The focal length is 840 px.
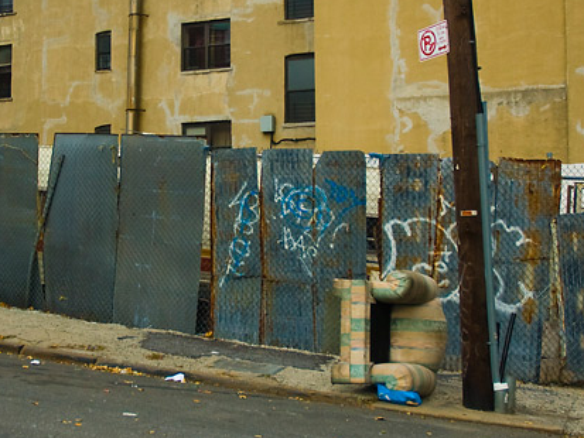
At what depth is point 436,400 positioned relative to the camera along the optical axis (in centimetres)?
864

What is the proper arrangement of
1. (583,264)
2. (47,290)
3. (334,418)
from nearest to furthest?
(334,418) < (583,264) < (47,290)

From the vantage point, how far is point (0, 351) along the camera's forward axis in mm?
9592

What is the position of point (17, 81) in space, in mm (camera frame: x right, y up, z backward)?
(-9044, 4560, -26974)

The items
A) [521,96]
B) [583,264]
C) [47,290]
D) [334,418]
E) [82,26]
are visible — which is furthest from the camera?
[82,26]

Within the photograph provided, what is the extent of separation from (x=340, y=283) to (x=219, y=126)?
17020mm

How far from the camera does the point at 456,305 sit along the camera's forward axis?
10.0 meters

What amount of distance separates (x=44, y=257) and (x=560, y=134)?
1426cm

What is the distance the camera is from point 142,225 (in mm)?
11092

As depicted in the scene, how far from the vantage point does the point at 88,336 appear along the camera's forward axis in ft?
33.7

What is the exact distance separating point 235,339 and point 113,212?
7.85 ft

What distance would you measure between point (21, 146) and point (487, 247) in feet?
22.5

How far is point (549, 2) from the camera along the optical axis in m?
21.4

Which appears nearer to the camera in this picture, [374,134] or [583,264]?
[583,264]

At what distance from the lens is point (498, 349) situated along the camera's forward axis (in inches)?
353

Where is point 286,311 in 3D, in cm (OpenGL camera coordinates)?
(-8, -115, -1056)

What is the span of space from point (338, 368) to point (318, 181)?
2.75 metres

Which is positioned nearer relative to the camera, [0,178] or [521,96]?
[0,178]

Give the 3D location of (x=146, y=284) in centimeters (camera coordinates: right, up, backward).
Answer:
(-193, -87, -1106)

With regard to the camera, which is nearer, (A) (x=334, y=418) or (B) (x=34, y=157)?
(A) (x=334, y=418)

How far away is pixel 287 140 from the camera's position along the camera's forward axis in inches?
949

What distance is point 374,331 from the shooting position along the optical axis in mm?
8741

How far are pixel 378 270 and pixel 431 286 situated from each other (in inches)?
68.2
